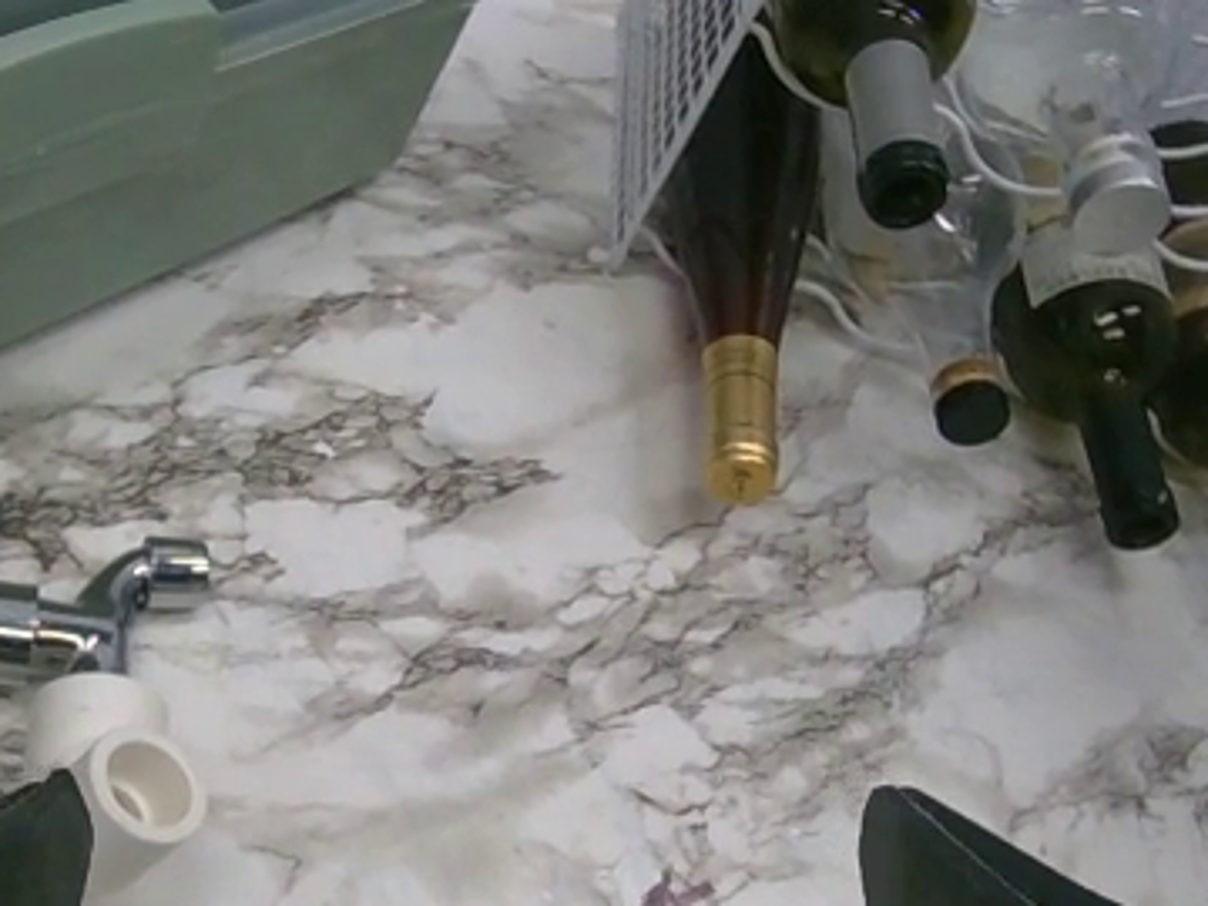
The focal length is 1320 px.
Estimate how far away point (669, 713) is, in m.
0.470
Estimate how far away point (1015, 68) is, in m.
0.514
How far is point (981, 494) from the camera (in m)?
0.599
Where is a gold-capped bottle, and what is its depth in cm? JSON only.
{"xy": [739, 199], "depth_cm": 55.0}
